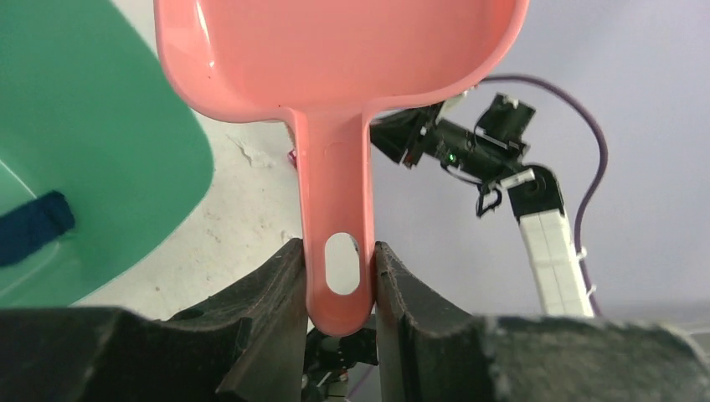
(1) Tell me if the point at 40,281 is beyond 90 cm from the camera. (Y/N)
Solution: N.
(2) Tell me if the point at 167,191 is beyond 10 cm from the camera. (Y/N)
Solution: Y.
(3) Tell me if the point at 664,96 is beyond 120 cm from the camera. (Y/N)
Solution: N.
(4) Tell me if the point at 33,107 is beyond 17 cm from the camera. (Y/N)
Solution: Y.
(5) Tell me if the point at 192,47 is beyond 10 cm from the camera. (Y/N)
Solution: Y.
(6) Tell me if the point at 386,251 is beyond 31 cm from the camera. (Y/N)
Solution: N.
